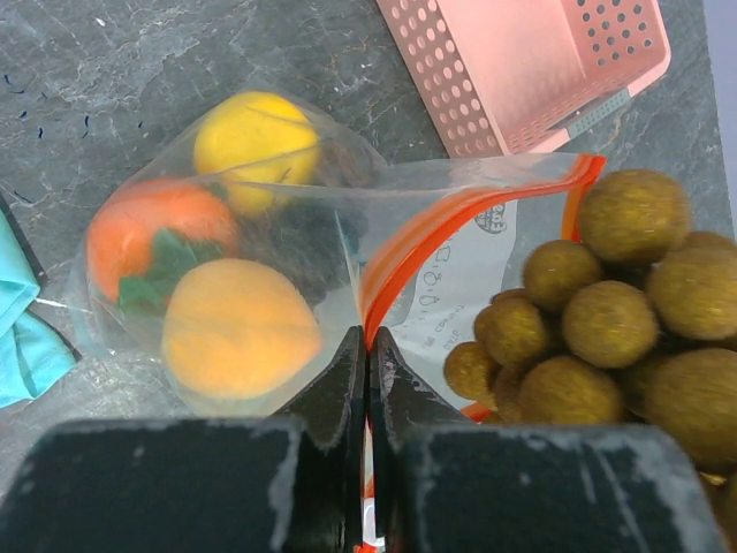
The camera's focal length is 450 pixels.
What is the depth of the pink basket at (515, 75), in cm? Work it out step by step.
Actual size ≈ 21.2 cm
Edges: (413, 78), (656, 78)
Size in pixels = 656 - 413 = 243 px
Distance = focal length × actual size / size in pixels = 450 × 21.2 / 243 = 39.3 cm
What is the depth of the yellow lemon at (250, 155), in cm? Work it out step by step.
Actual size ≈ 7.1 cm
Edges: (225, 180), (298, 109)
Size in pixels = √((298 - 225)² + (180 - 109)²) = 102 px
Distance = focal length × actual size / size in pixels = 450 × 7.1 / 102 = 31.3 cm
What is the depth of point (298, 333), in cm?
28.9
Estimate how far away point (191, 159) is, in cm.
30.1
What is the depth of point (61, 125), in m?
0.288
